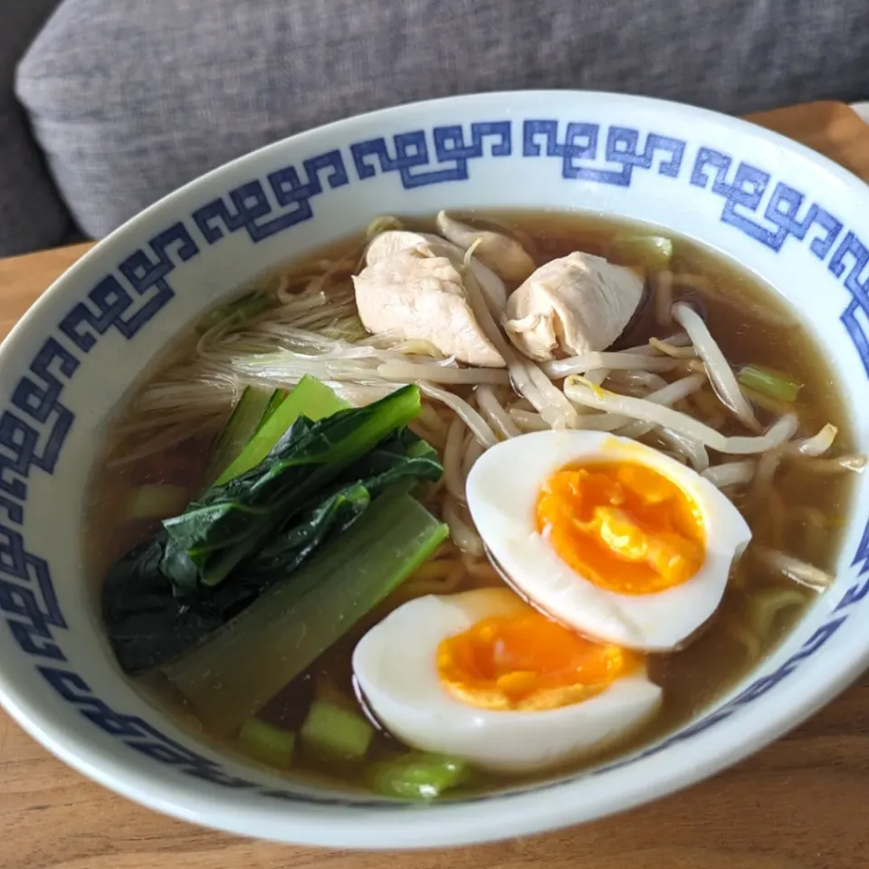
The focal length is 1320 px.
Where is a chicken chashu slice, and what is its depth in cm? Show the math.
Location: (424, 305)
Edge pixels: (366, 267), (503, 361)
Size in the image = √((503 - 366)² + (361 - 267)²) = 166 px
Actual size ≈ 3.7 cm
Depth = focal length × actual size / size in the image = 1320 × 3.7 / 166 = 29.4 cm
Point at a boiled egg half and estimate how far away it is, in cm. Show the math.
Location: (500, 683)
Edge pixels: (353, 656), (657, 708)
Size in the image = √((657 - 353)² + (708 - 656)²) = 308 px
Actual size ≈ 5.4 cm
Depth = focal length × actual size / size in the image = 1320 × 5.4 / 308 = 23.1 cm
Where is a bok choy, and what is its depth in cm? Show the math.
Location: (260, 527)
Edge pixels: (110, 638), (417, 405)
Size in the image = √((417 - 110)² + (638 - 405)²) = 385 px
Actual size ≈ 7.3 cm
Depth = focal length × actual size / size in the image = 1320 × 7.3 / 385 = 25.0 cm
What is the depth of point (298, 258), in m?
0.32
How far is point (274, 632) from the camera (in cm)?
24.4
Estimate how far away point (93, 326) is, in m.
0.28
